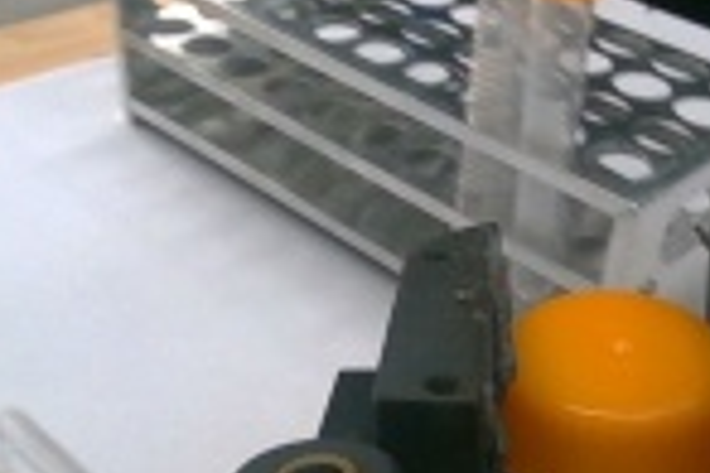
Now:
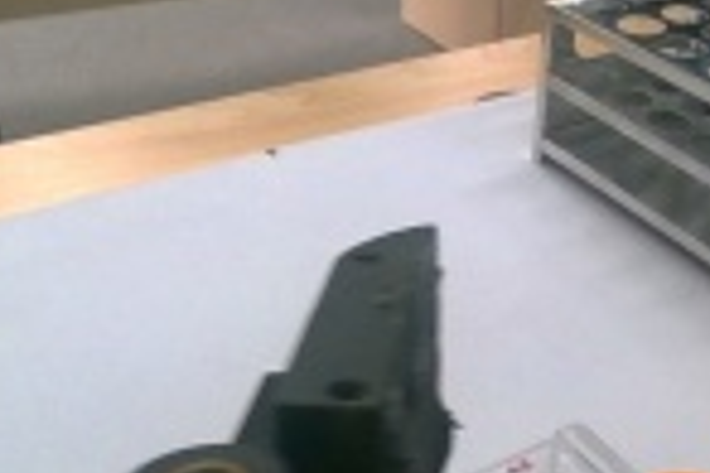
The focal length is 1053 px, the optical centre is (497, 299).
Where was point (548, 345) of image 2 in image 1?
[121, 319]
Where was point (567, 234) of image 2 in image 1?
[157, 198]
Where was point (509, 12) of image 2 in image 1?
out of view
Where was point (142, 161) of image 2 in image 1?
out of view
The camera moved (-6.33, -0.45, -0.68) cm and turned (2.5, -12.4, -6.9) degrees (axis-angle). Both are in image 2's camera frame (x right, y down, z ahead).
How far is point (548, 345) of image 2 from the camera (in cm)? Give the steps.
Same point in image 1: (121, 319)
Lens distortion: small
Without the rotation = (121, 319) rotated by (-2.5, 12.4, 6.9) degrees = (360, 333)
Disparity in x = 360 - 548 = -188 px
Pixels from centre = 360 - 497 = -137 px
Depth = (focal length * move right - pixels from centre * move ahead) / disparity = (1053 * (-6.33) - (-137) * (-0.68)) / (-188) = (-6665.49 - 93.16) / (-188) = -6758.65 / (-188) = 36.0 cm
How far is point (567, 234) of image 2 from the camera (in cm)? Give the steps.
Same point in image 1: (157, 198)
Lens distortion: small
Without the rotation = (157, 198) rotated by (-2.5, 12.4, 6.9) degrees = (407, 223)
Disparity in x = 407 - 567 = -160 px
Pixels from centre = 407 - 497 = -90 px
Depth = (focal length * move right - pixels from centre * move ahead) / disparity = (1053 * (-6.33) - (-90) * (-0.68)) / (-160) = (-6665.49 - 61.2) / (-160) = -6726.69 / (-160) = 42.0 cm
